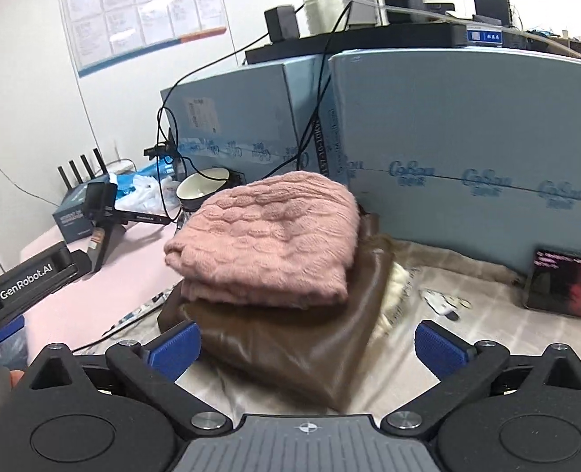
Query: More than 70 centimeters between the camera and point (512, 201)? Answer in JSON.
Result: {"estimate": false}
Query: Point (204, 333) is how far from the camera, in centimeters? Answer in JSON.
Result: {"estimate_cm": 30.2}
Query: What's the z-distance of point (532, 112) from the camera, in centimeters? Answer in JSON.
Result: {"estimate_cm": 24.2}
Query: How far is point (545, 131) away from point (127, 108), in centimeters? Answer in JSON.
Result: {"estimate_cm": 214.4}
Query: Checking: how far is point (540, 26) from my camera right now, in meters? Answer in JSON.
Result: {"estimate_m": 2.083}
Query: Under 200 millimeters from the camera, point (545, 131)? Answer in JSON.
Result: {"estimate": false}
